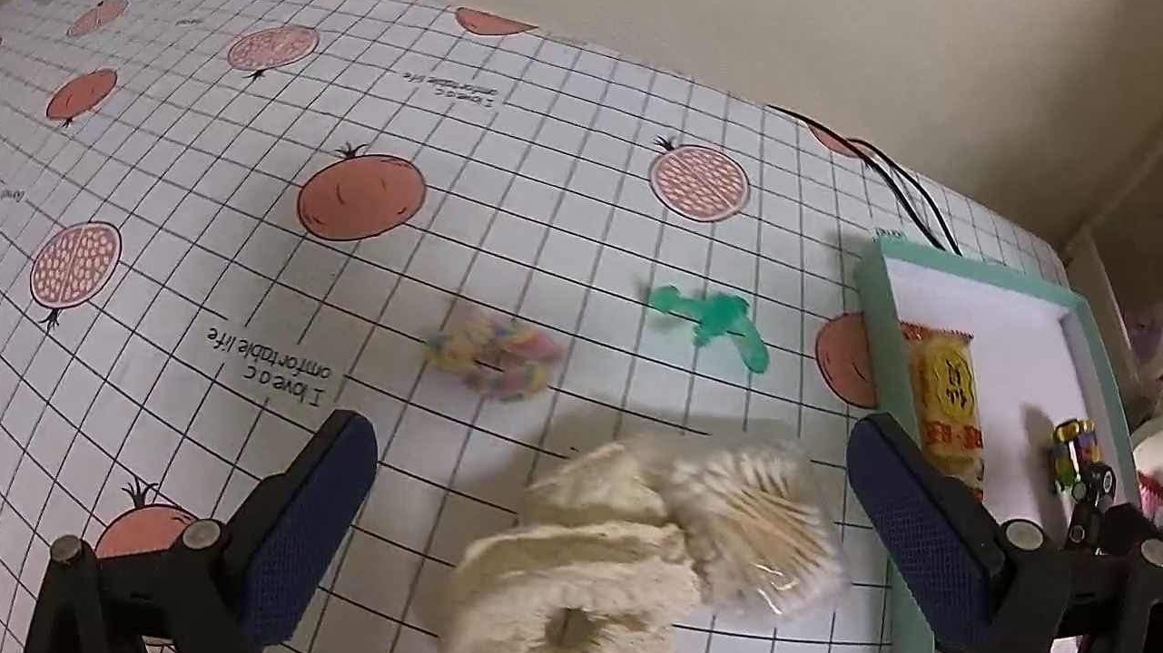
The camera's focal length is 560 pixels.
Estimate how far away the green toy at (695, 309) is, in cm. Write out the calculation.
Physical size ≈ 6.7 cm
Edges: (648, 286), (767, 346)
Apparent size = sqrt((767 - 648)^2 + (346 - 286)^2) = 133 px
Distance = focal length * physical size / apparent size = 560 * 6.7 / 133 = 28.2 cm
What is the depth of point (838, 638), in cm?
18.9
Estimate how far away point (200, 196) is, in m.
0.251
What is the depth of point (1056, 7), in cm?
32.9
